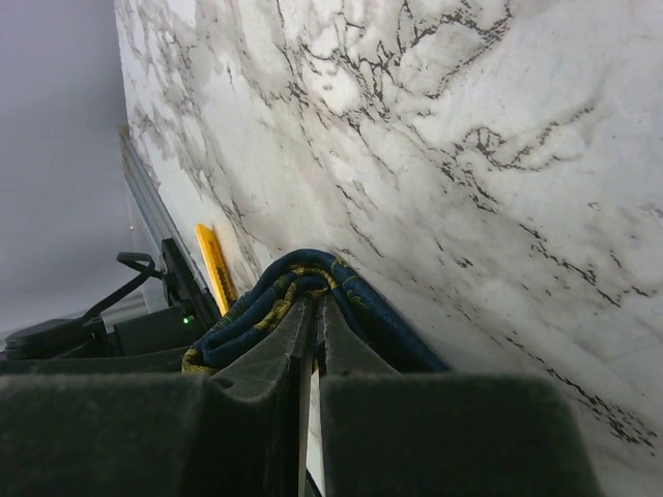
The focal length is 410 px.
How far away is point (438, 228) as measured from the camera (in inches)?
4.08

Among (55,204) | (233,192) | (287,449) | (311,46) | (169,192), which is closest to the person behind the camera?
(287,449)

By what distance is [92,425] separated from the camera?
0.031 metres

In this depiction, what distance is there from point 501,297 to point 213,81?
0.180 meters

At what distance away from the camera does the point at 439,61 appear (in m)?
0.092

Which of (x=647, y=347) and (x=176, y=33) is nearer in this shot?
(x=647, y=347)

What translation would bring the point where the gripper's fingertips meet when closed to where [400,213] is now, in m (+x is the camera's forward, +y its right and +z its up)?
(-0.035, 0.024, 0.030)

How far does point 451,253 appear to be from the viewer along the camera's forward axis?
4.01 inches

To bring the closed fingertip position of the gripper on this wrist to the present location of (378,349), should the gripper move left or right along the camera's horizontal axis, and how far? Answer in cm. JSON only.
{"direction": "right", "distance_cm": 2.0}

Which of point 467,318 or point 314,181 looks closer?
point 467,318

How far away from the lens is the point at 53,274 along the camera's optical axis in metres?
0.550

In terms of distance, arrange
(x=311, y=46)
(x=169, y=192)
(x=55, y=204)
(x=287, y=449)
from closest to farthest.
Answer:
(x=287, y=449), (x=311, y=46), (x=169, y=192), (x=55, y=204)

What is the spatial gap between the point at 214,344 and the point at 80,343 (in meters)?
0.204

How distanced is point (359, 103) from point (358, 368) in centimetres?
7.6

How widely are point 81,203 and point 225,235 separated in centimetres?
37.0

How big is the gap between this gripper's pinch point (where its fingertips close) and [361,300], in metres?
0.023

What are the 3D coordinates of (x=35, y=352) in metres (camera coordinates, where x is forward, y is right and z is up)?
(0.254, -0.189, -0.064)

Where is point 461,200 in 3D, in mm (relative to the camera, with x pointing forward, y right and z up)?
(96, 30, 12)

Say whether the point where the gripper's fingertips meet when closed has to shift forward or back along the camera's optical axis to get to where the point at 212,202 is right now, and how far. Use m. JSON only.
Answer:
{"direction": "forward", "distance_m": 0.102}

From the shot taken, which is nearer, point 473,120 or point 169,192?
point 473,120

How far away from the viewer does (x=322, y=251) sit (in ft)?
0.505

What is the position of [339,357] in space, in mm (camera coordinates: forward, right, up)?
(87, 1, -23)

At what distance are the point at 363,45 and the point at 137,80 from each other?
12.28 inches

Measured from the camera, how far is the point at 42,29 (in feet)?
1.246

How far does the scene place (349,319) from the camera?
5.25 inches

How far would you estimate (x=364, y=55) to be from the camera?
111 millimetres

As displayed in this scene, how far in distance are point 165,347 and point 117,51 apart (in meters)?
0.324
